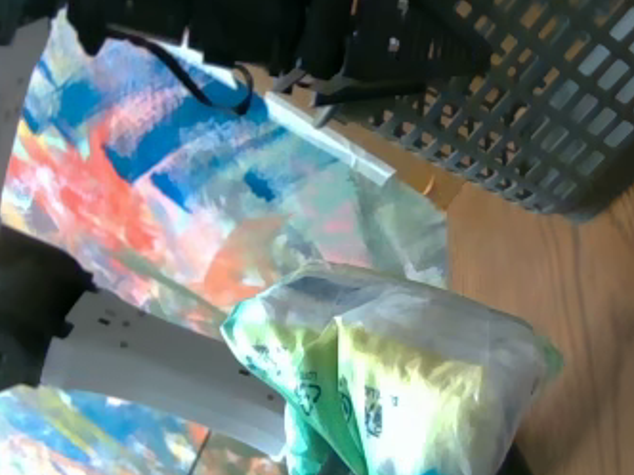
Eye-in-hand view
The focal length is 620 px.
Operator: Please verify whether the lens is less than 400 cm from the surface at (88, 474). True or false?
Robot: True.
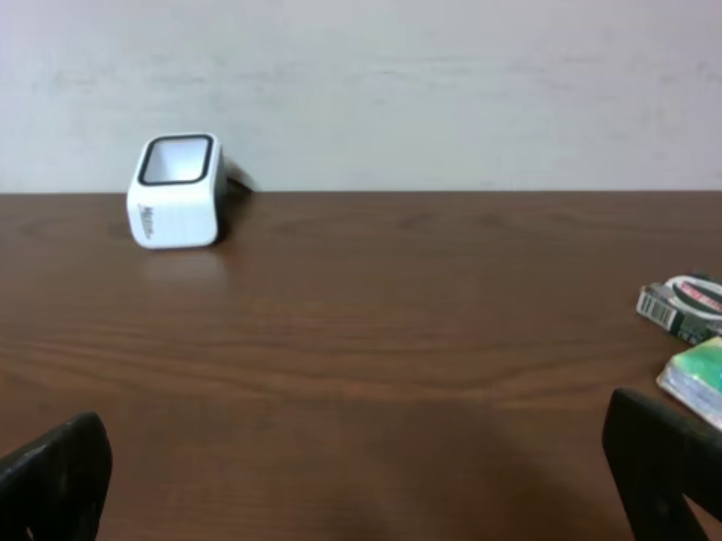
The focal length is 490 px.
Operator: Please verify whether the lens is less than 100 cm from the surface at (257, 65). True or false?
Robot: True.
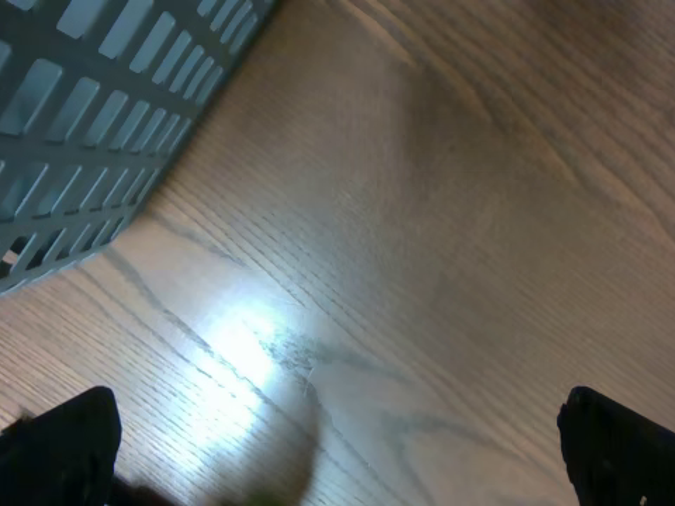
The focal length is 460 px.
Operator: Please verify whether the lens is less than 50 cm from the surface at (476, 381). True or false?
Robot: True.
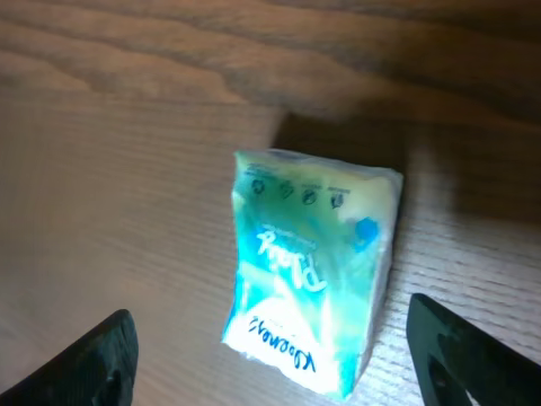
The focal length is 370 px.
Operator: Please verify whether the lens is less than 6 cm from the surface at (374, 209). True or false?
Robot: False.
